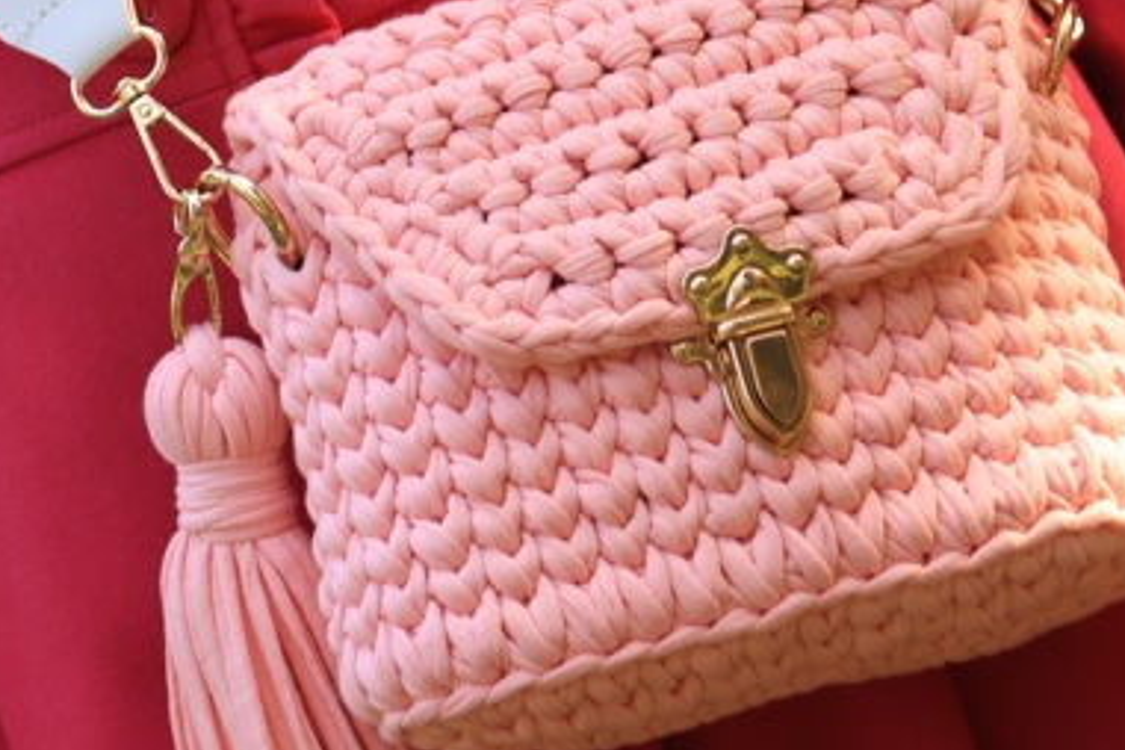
Has the pink crochet bag at (x=639, y=388) got more than 200 centimeters of space between it and the camera? Write 1 for yes and 0 for no. -> 0
What's the z-distance of the gold clasp at (x=187, y=193) from the camera? In centimeters, please. -> The camera is 101 centimeters from the gold clasp at (x=187, y=193).
What's the camera's distance to the pink tassel? In centimeters, please. -> 98 centimeters or so.
Depth to the gold clasp latch plate at (x=757, y=335), please. In centimeters, please. -> The gold clasp latch plate at (x=757, y=335) sits about 93 centimeters away.
